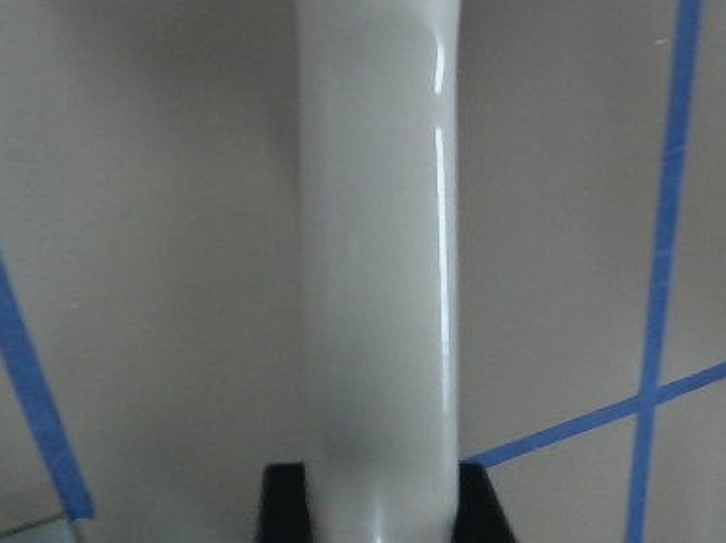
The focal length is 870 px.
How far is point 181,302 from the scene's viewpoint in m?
0.278

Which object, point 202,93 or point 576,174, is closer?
point 202,93

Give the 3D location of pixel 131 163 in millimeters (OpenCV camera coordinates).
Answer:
(-67, -31, 247)

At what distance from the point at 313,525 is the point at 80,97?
144 mm

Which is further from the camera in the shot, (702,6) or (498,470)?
(498,470)

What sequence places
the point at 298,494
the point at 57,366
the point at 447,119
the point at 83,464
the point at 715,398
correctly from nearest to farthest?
the point at 447,119 < the point at 298,494 < the point at 57,366 < the point at 83,464 < the point at 715,398

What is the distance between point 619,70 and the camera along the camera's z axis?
0.294m

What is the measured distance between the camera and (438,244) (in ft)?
0.422

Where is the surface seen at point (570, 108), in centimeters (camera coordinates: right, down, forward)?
(7.0, -5.5, 29.5)

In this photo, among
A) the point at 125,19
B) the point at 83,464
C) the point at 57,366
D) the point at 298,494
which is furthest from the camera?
the point at 83,464

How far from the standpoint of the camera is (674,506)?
1.469ft

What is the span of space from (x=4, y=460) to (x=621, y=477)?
0.272m

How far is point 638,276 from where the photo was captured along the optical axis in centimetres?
35.0

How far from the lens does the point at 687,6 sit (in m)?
0.291

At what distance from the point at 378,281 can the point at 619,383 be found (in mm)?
278

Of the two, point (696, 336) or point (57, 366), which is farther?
point (696, 336)

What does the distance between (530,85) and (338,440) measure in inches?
7.21

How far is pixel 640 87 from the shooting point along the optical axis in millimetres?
301

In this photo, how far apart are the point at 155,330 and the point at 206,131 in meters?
0.070

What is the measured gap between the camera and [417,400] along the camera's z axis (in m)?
0.131

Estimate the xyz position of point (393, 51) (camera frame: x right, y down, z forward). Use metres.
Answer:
(0.004, -0.031, 0.121)

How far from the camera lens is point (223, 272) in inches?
10.93
